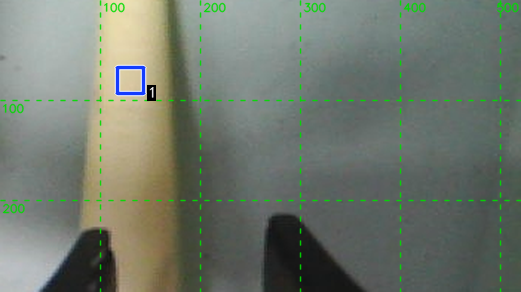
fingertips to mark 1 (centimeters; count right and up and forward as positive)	[-1, 2, 3]
